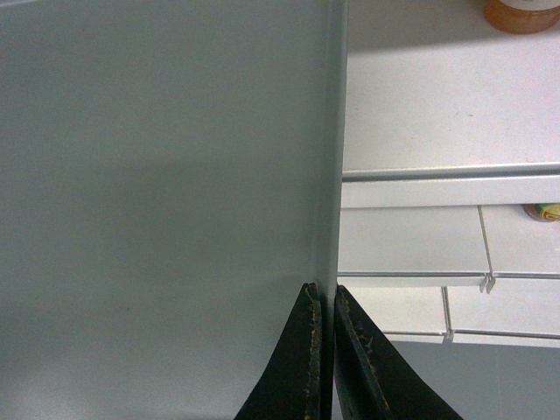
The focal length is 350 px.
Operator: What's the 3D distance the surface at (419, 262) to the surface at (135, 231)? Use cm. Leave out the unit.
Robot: 46.7
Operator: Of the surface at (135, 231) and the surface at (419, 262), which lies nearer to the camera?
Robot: surface at (135, 231)
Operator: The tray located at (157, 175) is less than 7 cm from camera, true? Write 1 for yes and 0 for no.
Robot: 0
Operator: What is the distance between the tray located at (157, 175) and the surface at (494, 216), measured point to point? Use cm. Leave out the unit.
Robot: 54.0
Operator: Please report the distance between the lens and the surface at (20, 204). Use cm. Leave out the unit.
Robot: 14.7
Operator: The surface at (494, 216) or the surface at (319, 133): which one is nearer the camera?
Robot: surface at (319, 133)
